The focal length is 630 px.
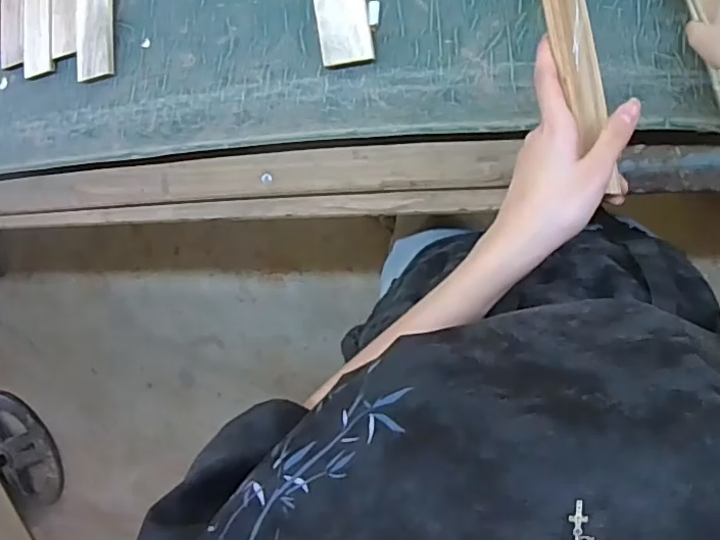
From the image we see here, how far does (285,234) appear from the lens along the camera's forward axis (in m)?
1.40

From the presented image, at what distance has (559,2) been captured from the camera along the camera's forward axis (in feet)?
1.23

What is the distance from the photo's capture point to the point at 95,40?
0.58m

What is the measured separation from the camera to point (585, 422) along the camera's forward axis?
19.4 centimetres

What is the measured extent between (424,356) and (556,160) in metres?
0.17

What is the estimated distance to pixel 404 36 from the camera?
1.673 ft

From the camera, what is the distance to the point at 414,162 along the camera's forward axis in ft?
1.70

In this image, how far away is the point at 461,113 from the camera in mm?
483

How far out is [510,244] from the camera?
1.119 ft

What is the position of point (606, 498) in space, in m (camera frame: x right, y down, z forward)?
(0.072, 0.071, 0.172)

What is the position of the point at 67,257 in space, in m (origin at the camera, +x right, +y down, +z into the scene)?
(-0.799, -0.024, 1.571)

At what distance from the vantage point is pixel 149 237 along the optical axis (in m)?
1.48

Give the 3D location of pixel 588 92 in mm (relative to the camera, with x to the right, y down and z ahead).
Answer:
(146, -116, 377)
